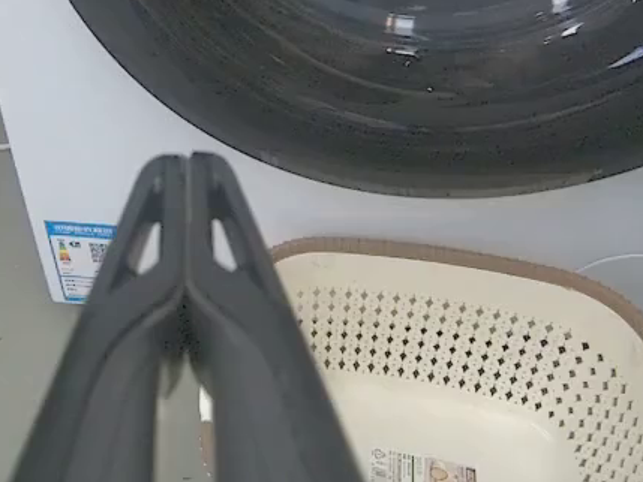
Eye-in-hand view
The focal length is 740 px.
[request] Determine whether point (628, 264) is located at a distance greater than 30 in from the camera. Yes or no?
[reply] No.
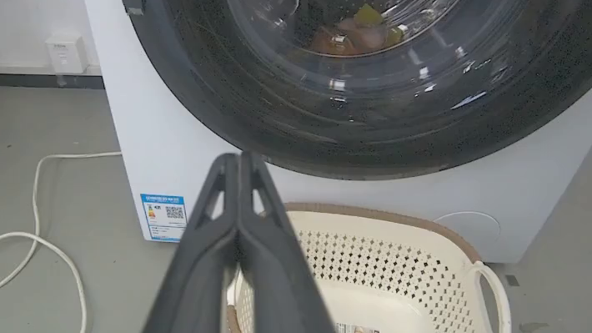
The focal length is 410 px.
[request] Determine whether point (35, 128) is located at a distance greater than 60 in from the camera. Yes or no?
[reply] No.
